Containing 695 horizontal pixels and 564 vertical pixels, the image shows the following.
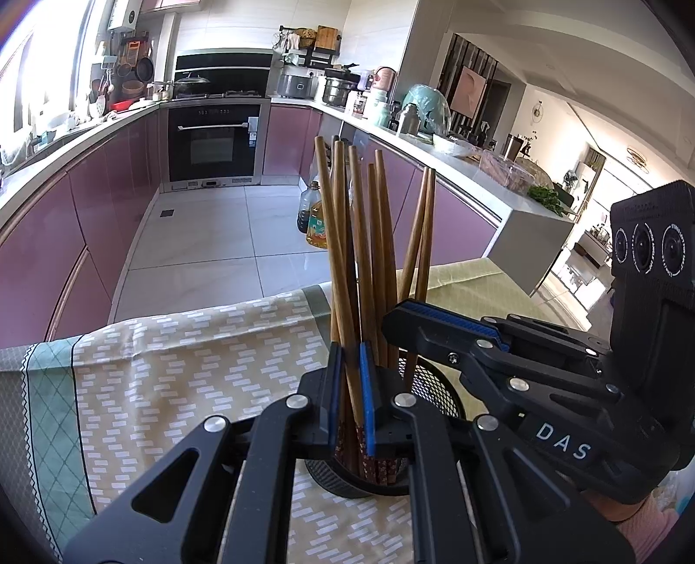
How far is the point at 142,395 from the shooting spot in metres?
0.162

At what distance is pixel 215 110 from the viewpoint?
1.543m

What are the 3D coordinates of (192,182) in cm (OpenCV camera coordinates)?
(-131.4, -82.8, 186.3)

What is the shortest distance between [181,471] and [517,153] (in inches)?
54.47

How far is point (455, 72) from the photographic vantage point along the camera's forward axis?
245.6 cm

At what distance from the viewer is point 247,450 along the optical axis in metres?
0.065

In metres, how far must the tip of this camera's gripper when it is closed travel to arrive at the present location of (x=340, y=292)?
0.031

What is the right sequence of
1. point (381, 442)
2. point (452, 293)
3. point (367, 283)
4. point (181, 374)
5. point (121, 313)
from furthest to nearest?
point (121, 313)
point (452, 293)
point (181, 374)
point (367, 283)
point (381, 442)

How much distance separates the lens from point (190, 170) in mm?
1787

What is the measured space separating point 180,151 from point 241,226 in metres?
0.914

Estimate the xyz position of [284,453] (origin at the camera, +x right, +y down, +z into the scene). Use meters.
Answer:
(-0.017, 0.044, 0.057)

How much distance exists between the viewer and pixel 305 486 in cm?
15.7

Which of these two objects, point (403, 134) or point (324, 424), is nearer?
point (324, 424)

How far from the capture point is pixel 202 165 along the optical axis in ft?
5.940

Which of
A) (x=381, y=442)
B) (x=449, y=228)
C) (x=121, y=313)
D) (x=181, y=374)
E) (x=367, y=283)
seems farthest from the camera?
(x=121, y=313)

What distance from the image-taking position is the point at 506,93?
9.680ft

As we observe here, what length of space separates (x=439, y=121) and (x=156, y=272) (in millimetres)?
1829

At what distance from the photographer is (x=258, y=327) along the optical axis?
9.70 inches

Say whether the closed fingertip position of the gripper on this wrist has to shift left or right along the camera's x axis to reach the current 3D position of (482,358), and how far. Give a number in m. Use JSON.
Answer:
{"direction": "right", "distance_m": 0.050}

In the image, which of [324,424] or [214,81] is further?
[214,81]

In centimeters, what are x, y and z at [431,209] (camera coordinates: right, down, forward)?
(4.7, -4.1, 14.3)

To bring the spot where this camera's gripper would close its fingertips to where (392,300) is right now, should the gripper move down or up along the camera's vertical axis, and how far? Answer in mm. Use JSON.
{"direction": "up", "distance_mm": 25}

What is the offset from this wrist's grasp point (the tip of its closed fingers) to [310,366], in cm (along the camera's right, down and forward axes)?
(-3.6, 4.5, 11.0)

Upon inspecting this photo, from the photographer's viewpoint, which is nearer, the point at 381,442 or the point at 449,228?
the point at 381,442

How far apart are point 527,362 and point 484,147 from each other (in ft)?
9.648

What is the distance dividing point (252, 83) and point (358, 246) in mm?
2531

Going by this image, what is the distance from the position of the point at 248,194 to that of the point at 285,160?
1.447ft
